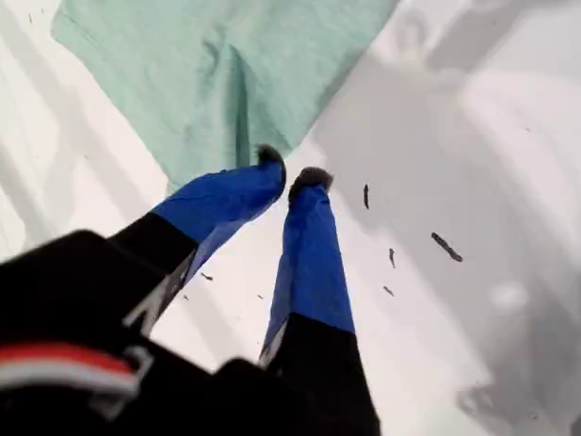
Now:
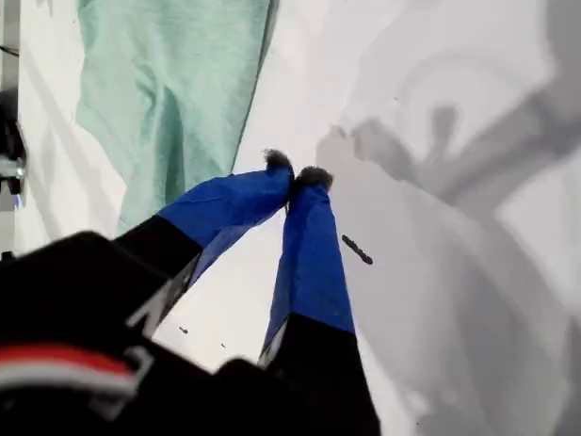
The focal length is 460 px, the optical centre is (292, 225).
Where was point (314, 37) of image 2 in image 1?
[435, 39]
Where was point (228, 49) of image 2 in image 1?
[329, 31]
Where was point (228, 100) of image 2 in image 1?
[315, 80]
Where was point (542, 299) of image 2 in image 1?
out of view
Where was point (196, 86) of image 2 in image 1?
[276, 57]
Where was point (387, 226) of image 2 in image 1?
[480, 232]
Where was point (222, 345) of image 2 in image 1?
[259, 296]
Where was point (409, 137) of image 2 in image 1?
[526, 161]
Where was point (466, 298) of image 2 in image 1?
[549, 304]
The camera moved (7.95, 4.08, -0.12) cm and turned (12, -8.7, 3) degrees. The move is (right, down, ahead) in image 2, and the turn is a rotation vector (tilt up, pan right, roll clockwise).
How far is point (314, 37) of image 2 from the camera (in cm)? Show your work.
Same point in image 1: (435, 39)
Lens distortion: small
With the camera's turn undone = (435, 39) rotated by (-12, 8.7, -3) degrees = (497, 128)
Disparity in x = 497 - 314 = 183 px
Pixels from centre = 497 - 292 = 205 px
Depth = (focal length * move right - pixels from centre * move ahead) / disparity = (460 * 7.95 - 205 * (-0.12)) / 183 = (3657 - (-24.6)) / 183 = 3681.6 / 183 = 20.1 cm
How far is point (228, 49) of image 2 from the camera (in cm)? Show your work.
Same point in image 1: (329, 31)
Lens distortion: small
With the camera's turn undone = (329, 31) rotated by (-12, 8.7, -3) degrees = (389, 131)
Disparity in x = 389 - 228 = 161 px
Pixels from centre = 389 - 292 = 97 px
Depth = (focal length * move right - pixels from centre * move ahead) / disparity = (460 * 7.95 - 97 * (-0.12)) / 161 = (3657 - (-11.64)) / 161 = 3668.64 / 161 = 22.8 cm
